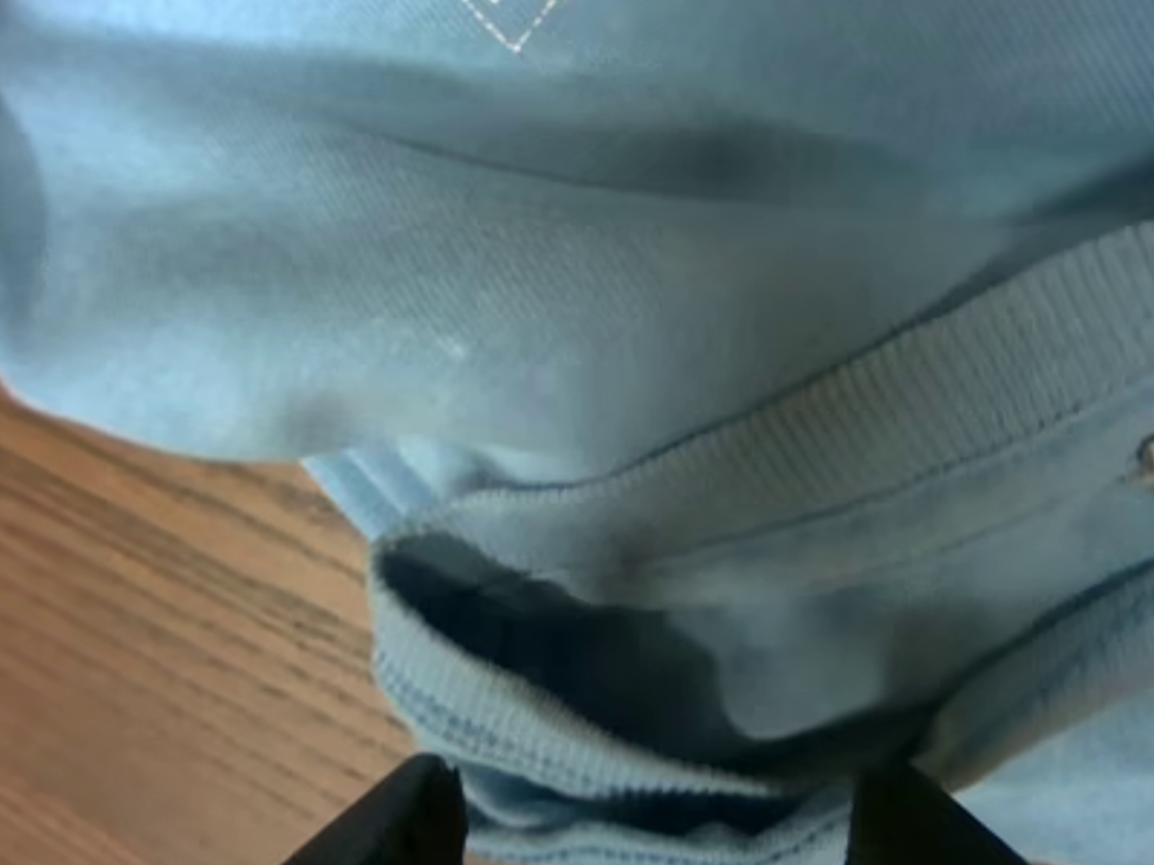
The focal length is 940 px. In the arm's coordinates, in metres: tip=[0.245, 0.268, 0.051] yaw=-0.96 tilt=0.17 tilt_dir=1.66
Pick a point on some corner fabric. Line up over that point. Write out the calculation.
Corner fabric: at (310, 218)
Where the gripper would land: (683, 677)
Error right in the picture ≈ -0.043 m
Error up in the picture ≈ 0.056 m
Picture right, in the arm's axes = (cos(yaw), sin(yaw)) = (cos(-0.96), sin(-0.96)) = (0.574, -0.819)
Picture up, in the arm's axes = (-sin(yaw), cos(yaw)) = (0.819, 0.574)
Move = error right * picture right + error up * picture up = -0.043 * (0.574, -0.819) + 0.056 * (0.819, 0.574) = (0.021, 0.067) m
Goal = tip + move = (0.245, 0.268) + (0.021, 0.067) = (0.266, 0.335) m
Length of the move = sqrt(0.021^2 + 0.067^2) = 0.070 m
Already lined up (within 0.02 m)? 0.070 >= 0.02, so no
